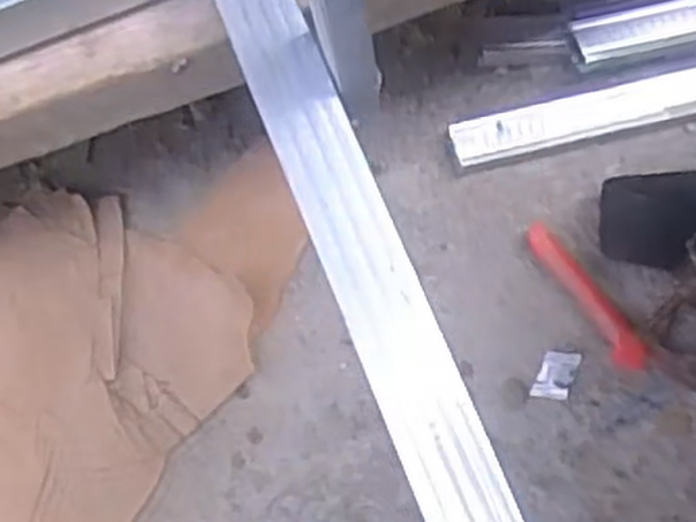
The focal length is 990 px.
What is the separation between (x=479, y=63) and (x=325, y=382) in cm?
20.9

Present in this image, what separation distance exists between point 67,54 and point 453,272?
248 mm

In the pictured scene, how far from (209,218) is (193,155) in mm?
42

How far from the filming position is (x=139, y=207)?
1.870 ft

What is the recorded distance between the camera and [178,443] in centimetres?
53.8

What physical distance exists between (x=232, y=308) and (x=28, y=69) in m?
0.191

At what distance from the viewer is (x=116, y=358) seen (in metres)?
0.547

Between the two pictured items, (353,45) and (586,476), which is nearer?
(353,45)

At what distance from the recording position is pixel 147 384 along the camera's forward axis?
0.545 meters

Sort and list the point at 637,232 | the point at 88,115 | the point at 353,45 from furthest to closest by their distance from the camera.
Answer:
the point at 637,232, the point at 88,115, the point at 353,45

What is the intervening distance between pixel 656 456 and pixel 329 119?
30.0 centimetres

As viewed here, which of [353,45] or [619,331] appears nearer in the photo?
[353,45]

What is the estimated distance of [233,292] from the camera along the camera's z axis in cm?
55.8

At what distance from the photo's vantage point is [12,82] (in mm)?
413

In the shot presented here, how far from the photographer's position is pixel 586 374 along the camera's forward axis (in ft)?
1.795

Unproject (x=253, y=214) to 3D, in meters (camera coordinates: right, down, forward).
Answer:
(-0.054, -0.027, 0.567)

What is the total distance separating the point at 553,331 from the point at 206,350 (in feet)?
0.636

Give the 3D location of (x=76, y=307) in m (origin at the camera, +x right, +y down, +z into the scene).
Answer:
(-0.151, 0.025, 0.552)

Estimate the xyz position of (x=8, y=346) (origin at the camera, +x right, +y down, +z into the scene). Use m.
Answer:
(-0.187, 0.047, 0.552)

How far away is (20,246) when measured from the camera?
1.832 feet

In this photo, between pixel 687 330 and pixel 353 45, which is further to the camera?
pixel 687 330

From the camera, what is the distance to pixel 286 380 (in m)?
0.554

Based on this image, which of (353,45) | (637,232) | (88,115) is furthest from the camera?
(637,232)
